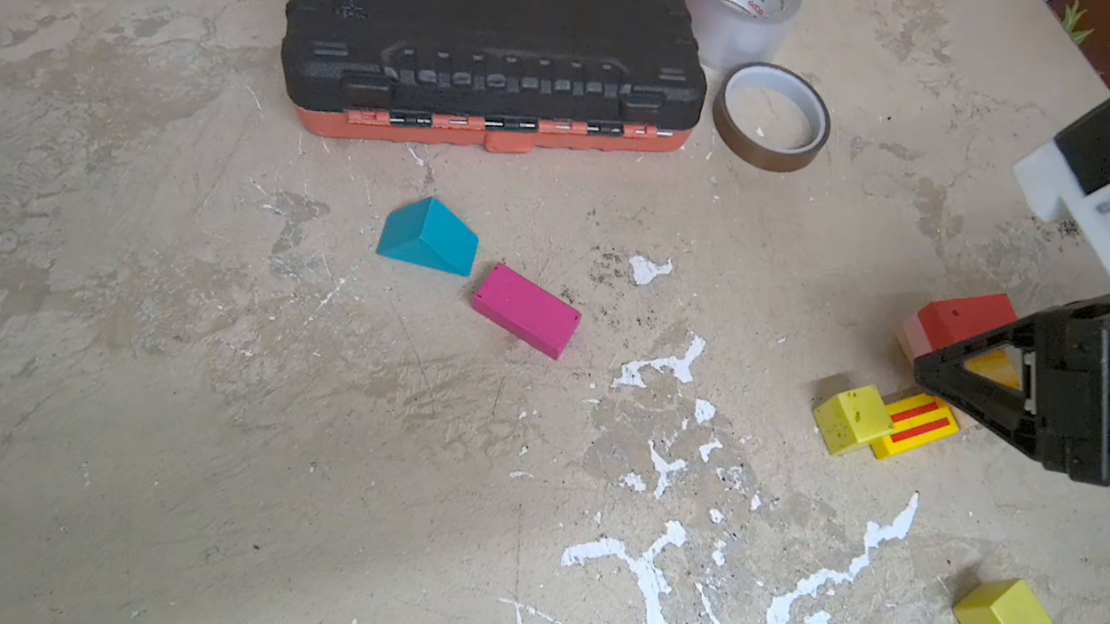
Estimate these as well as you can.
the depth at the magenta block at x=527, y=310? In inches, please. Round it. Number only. 14
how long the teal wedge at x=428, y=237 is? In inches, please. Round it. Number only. 2
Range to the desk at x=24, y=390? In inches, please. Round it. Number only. 12
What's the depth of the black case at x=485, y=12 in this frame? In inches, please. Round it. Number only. 15
